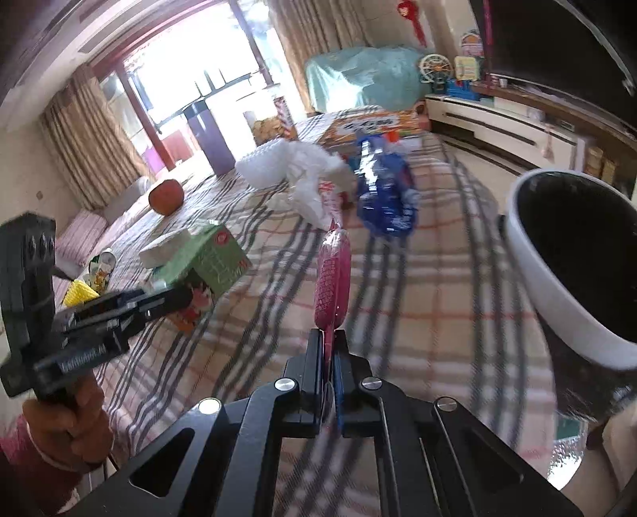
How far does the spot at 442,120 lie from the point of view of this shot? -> approx. 133.1cm
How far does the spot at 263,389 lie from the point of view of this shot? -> approx. 7.3cm
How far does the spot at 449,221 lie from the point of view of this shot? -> approx. 16.8cm
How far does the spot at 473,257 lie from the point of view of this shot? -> approx. 14.1cm
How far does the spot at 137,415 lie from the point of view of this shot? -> approx. 14.3cm
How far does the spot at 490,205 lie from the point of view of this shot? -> approx. 17.2cm
